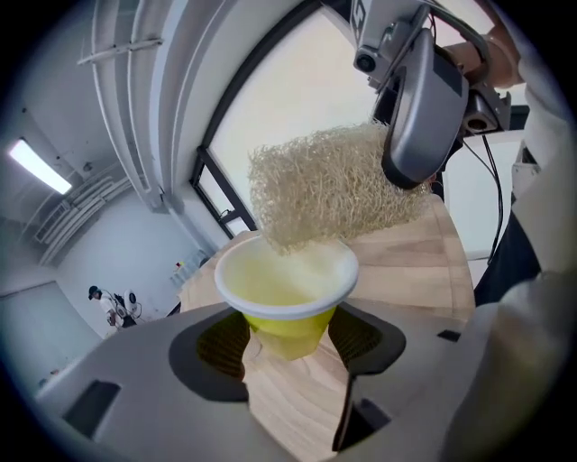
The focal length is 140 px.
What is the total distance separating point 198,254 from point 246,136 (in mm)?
2177

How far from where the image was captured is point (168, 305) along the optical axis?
6.700 feet

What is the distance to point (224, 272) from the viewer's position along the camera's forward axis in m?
0.080

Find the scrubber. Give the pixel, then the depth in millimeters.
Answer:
(326, 186), 52 millimeters

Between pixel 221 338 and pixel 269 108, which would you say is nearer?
pixel 221 338

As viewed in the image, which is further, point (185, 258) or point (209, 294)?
point (185, 258)

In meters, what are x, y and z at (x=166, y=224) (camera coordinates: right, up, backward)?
(-2.483, 0.159, -2.286)

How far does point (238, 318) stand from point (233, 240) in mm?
1137

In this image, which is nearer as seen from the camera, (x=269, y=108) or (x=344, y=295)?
(x=344, y=295)

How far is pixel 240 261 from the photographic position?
9.8 cm

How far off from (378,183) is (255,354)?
321 millimetres

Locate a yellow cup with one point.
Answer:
(287,291)

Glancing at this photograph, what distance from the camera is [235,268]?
0.093 m

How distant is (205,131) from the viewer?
3.440ft

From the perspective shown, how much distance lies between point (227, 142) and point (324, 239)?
1.474 metres

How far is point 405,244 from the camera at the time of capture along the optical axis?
24.7 cm

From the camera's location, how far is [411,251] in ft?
0.740

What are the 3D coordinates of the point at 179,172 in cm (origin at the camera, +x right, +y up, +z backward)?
(-142.1, 78.4, -146.4)

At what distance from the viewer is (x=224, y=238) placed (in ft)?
7.352
